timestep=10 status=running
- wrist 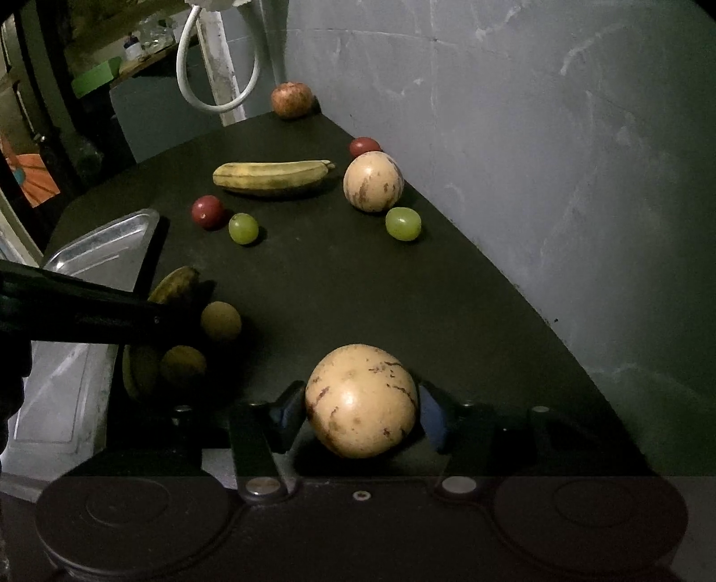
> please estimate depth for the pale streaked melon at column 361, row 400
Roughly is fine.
roughly 13 centimetres
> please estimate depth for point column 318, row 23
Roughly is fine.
roughly 31 centimetres
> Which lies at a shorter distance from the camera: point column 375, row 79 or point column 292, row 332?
point column 292, row 332
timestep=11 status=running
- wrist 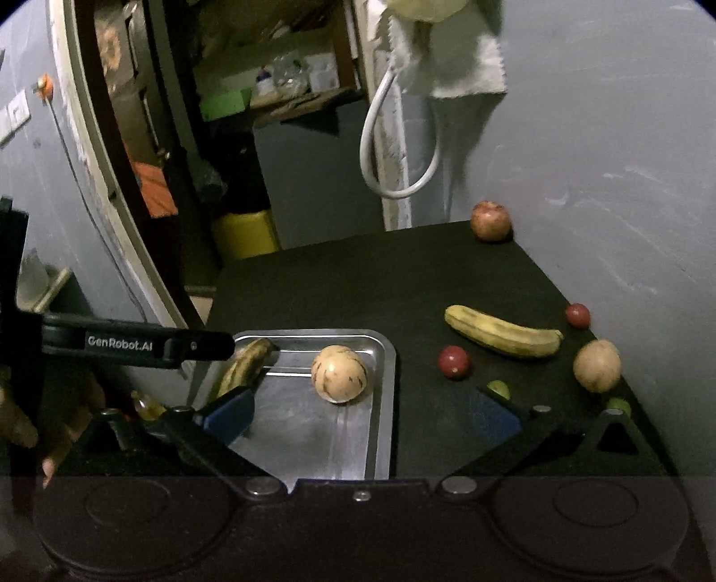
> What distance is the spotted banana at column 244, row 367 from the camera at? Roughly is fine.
roughly 33 centimetres
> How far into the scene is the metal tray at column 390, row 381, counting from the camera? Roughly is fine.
roughly 31 centimetres
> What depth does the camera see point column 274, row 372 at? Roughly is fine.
roughly 35 centimetres
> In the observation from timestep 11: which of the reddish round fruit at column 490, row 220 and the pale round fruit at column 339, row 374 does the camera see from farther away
the reddish round fruit
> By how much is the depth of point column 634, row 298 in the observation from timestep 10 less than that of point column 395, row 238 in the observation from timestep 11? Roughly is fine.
40 centimetres
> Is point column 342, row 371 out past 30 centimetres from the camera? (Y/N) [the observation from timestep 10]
N
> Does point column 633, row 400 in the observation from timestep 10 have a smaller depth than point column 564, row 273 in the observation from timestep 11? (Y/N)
Y
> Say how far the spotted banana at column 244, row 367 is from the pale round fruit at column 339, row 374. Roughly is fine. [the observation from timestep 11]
roughly 11 centimetres
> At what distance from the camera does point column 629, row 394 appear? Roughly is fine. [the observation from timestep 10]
roughly 15 centimetres
